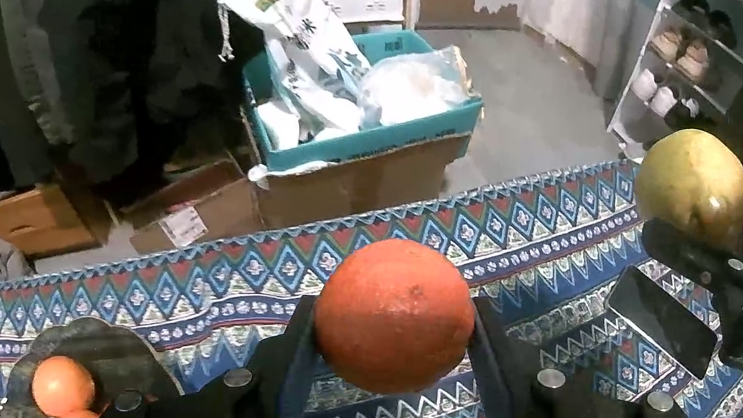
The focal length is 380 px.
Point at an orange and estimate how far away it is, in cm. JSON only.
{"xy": [394, 315], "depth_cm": 9.4}
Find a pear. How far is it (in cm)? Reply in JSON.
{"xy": [692, 185], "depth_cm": 12.1}
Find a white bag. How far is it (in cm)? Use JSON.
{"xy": [294, 23], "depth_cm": 47.4}
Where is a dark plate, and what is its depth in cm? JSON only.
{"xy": [81, 346], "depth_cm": 26.1}
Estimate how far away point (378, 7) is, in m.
0.710
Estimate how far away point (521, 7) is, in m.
1.718
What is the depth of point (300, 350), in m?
0.088
